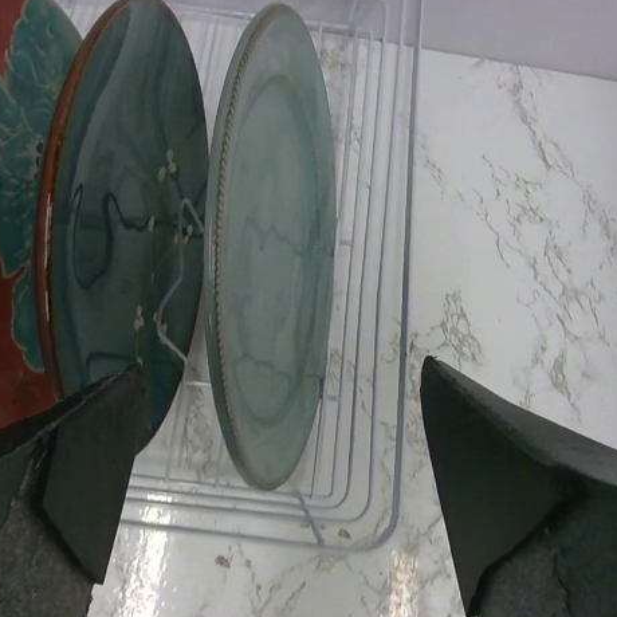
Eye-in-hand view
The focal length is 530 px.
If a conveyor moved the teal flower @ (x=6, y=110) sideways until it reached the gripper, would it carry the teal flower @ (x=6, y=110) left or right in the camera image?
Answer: Right.
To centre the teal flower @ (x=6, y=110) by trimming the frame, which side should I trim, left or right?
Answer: Right.
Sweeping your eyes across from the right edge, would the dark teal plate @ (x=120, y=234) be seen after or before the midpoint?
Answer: After.
